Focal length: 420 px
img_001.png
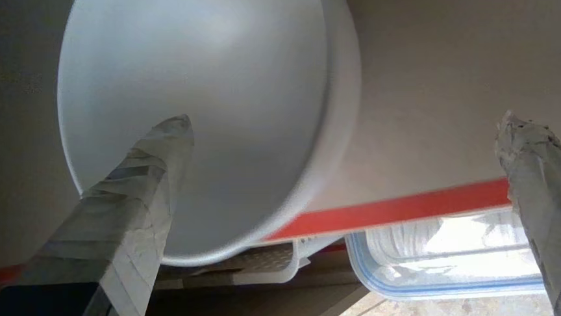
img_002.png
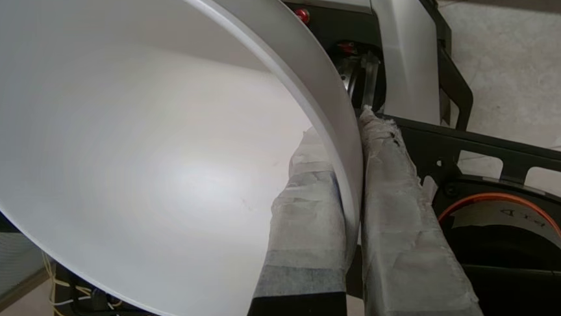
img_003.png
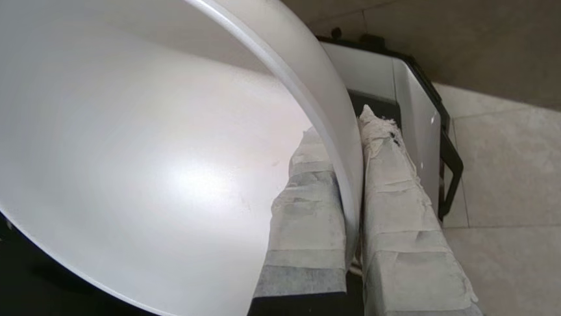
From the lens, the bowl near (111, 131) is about 141 millimeters away.
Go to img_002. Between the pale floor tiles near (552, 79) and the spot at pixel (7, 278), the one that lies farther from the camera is the spot at pixel (7, 278).
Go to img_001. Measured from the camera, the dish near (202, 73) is 175 millimeters away.
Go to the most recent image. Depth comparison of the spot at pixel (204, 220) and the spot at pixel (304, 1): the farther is the spot at pixel (304, 1).
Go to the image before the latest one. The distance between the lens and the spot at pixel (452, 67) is 648 millimeters.
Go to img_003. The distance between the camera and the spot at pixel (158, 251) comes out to 145 millimeters.
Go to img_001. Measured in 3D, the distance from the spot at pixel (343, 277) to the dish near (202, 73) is 459 millimeters.
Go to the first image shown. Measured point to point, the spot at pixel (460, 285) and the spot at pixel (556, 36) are 241 millimeters apart.
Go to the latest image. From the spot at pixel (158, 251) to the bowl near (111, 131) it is 43 millimeters.
